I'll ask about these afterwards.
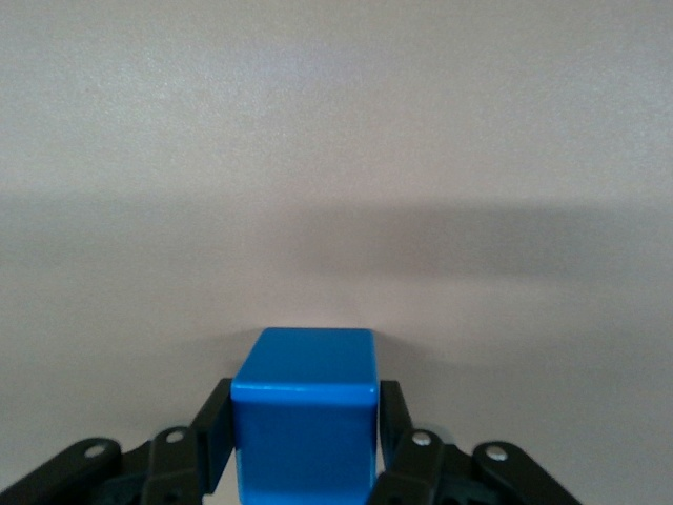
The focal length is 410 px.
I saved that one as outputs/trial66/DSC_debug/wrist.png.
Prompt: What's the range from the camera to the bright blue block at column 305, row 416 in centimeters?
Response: 13.6 cm

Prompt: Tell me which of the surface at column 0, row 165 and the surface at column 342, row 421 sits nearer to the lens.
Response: the surface at column 342, row 421

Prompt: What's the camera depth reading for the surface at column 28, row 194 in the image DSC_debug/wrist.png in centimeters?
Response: 17.3 cm

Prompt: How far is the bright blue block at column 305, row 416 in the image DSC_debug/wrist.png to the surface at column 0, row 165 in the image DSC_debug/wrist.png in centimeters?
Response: 16.4 cm

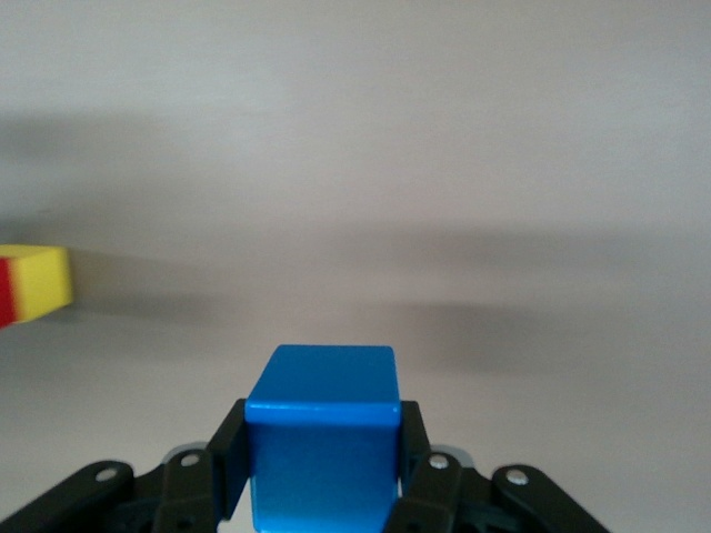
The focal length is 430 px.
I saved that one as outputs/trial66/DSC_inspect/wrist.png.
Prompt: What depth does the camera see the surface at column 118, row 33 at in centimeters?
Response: 31.2 cm

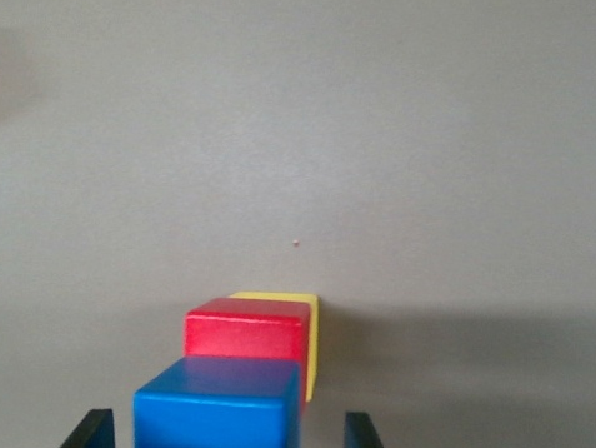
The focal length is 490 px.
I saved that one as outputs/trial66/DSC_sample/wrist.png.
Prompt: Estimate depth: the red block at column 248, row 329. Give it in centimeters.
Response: 19.1 cm

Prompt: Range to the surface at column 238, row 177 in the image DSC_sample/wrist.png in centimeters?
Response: 29.2 cm

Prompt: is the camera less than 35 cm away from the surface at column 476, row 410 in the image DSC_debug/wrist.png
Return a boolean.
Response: true

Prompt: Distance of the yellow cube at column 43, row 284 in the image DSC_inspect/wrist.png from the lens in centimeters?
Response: 33.3 cm

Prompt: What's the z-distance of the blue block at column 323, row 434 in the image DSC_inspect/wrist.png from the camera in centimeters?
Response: 13.8 cm

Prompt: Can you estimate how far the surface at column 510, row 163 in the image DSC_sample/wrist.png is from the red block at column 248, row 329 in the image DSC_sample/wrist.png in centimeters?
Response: 17.9 cm

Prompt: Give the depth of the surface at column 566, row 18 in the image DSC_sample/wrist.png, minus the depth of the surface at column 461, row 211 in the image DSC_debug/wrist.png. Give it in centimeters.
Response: 10.8 cm

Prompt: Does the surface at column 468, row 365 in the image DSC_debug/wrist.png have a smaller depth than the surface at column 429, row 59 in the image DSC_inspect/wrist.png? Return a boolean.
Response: true

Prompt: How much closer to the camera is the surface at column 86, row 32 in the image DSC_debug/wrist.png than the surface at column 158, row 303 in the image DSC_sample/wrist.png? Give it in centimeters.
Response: 13.8 cm

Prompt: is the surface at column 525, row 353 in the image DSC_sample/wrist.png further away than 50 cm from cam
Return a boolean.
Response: false

